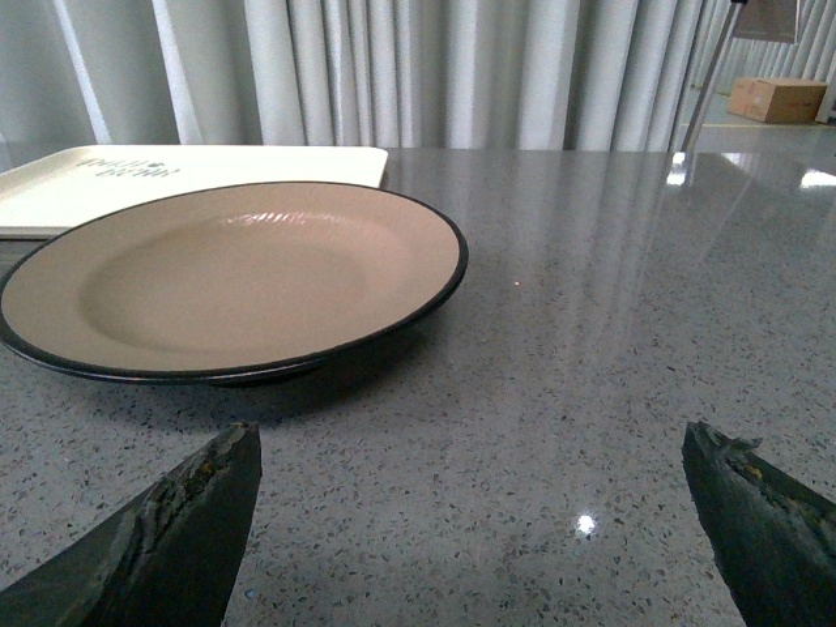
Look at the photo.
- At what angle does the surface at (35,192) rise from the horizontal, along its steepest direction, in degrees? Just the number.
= 2
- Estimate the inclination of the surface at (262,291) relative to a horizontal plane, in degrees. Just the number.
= 5
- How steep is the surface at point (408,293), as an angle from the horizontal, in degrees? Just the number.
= 27
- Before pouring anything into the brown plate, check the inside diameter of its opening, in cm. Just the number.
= 20.0
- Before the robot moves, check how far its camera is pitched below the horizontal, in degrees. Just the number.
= 30
